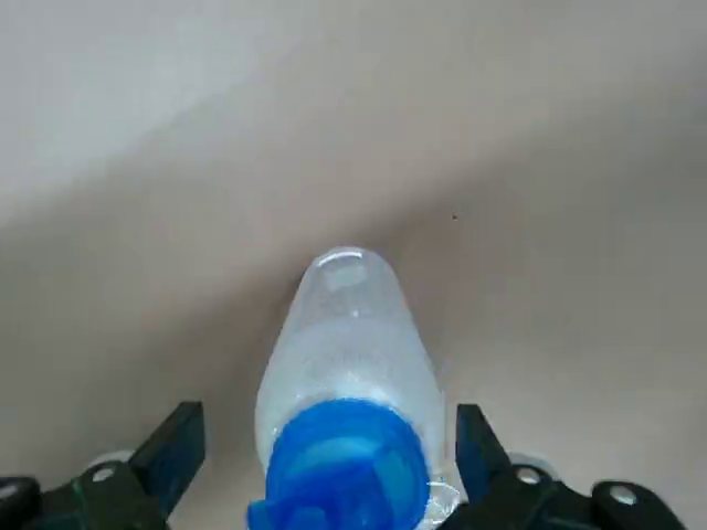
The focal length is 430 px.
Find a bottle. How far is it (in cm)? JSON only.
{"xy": [349, 409], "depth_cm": 15.5}
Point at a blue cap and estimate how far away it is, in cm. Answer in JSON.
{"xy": [347, 469], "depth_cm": 14.0}
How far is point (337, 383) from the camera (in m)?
0.166
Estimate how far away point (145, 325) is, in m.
0.398
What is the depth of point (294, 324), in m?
0.234
